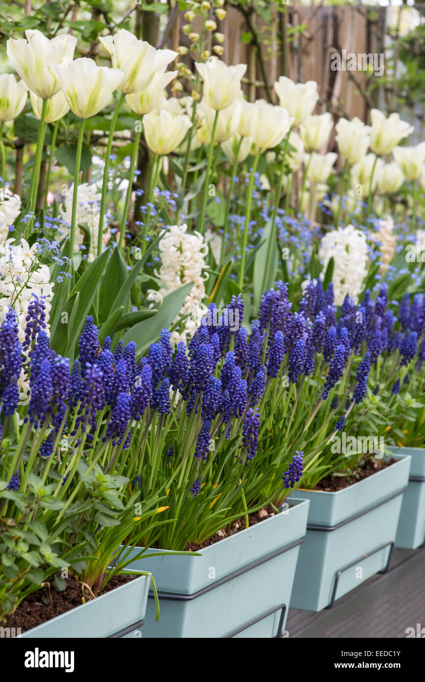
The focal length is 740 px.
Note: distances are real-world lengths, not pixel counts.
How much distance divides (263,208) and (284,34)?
3.34ft

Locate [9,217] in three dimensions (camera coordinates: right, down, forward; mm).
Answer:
(-414, -253, 1504)

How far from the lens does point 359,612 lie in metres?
1.81

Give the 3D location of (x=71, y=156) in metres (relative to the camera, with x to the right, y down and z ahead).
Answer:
(-0.42, -0.55, 2.20)

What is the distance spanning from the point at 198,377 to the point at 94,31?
1480 millimetres

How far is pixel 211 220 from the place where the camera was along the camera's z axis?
267cm

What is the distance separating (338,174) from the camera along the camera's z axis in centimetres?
473

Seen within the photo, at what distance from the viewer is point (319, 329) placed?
1718 millimetres

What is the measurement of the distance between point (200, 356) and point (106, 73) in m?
0.59

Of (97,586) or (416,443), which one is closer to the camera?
(97,586)

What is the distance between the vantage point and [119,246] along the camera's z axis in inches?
69.5

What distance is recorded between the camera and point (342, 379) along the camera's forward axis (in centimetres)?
196

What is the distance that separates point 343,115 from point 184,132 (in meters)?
3.21

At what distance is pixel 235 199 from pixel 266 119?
135 cm

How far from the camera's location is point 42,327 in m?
1.13

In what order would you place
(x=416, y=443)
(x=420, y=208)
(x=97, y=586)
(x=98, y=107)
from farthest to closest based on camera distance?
(x=420, y=208), (x=416, y=443), (x=98, y=107), (x=97, y=586)

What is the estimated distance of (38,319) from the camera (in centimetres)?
108

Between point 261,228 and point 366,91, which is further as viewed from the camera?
point 366,91

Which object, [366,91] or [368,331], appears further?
[366,91]

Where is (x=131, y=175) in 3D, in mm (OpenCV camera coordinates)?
(-197, -401, 1790)

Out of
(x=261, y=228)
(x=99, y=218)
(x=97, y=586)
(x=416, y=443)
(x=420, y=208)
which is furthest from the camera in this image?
(x=420, y=208)

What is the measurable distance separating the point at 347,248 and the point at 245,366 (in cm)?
114

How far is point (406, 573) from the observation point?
2.08 m
